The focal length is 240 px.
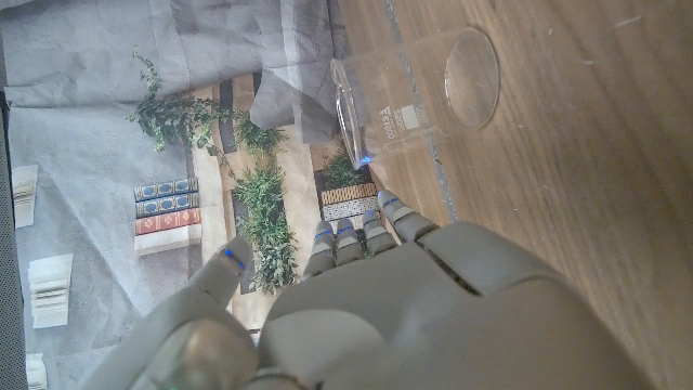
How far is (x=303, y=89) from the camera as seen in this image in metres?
0.583

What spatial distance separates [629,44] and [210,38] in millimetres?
728

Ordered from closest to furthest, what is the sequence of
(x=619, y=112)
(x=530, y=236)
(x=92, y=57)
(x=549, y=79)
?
(x=619, y=112), (x=549, y=79), (x=530, y=236), (x=92, y=57)

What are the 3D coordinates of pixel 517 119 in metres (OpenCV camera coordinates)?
(0.104, -0.044, 0.143)

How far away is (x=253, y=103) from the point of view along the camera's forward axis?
55.5cm

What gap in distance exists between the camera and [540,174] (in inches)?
5.38

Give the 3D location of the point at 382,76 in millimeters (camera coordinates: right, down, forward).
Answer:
(26, -72, 153)

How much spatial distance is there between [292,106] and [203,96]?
21.3 centimetres

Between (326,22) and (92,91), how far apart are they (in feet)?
1.946

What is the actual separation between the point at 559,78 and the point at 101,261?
74.5 cm

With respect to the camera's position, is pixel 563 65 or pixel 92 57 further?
pixel 92 57

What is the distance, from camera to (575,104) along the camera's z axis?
0.357 ft

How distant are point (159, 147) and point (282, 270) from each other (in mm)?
371

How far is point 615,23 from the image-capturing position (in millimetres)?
89

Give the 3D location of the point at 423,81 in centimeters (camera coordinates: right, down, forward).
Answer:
(5.5, -7.2, 16.0)

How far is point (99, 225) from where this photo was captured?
52.5 centimetres

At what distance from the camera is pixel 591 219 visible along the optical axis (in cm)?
11.5

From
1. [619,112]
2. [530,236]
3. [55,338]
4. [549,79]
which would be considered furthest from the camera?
[55,338]

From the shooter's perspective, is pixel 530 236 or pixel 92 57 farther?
pixel 92 57

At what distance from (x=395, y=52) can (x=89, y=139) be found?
0.728 meters

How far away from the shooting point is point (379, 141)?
0.163 metres

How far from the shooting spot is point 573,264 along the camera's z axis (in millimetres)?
130

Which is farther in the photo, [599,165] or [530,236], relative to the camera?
[530,236]
